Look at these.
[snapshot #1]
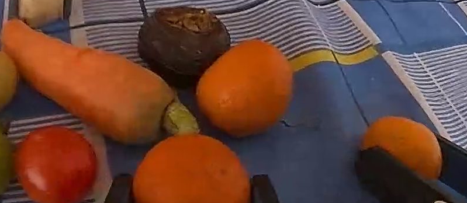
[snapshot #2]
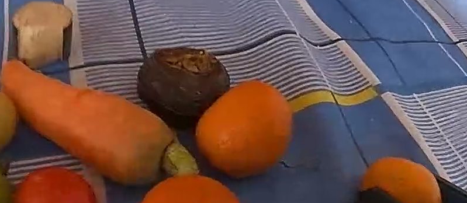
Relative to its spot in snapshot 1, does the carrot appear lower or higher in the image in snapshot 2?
lower
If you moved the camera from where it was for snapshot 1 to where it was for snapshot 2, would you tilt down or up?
up
